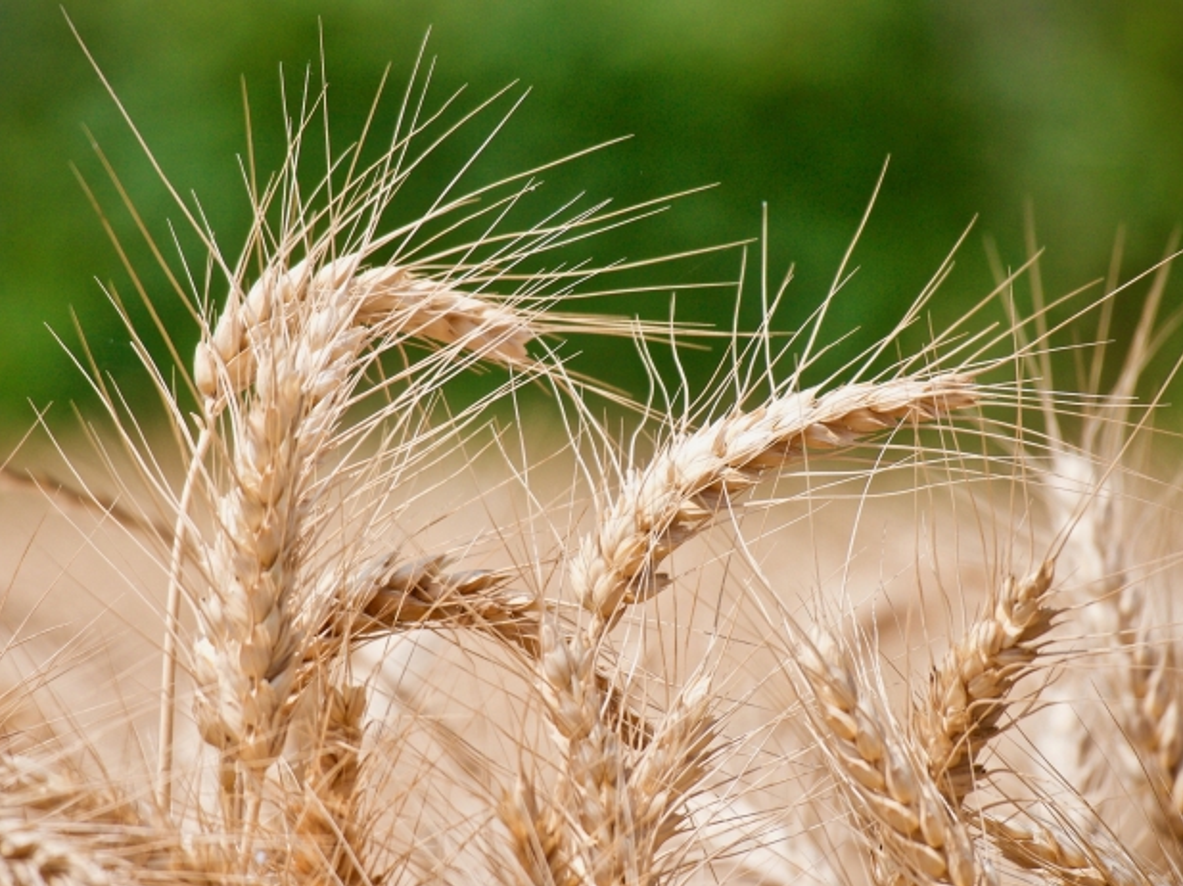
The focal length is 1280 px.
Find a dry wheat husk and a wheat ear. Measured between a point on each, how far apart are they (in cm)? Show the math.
Dry wheat husk: pixel (982, 681), depth ≈ 23.3 cm
Wheat ear: pixel (710, 489), depth ≈ 22.5 cm
Difference in the image plane ≈ 6.1 cm
Depth difference = 23.3 − 22.5 = 0.8 cm
Distance = √(difference in the image plane² + depth difference²) = √(6.1² + 0.8²) = 6.2 cm
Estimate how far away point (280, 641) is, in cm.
21.2
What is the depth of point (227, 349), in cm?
24.2
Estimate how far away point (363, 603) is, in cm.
22.7
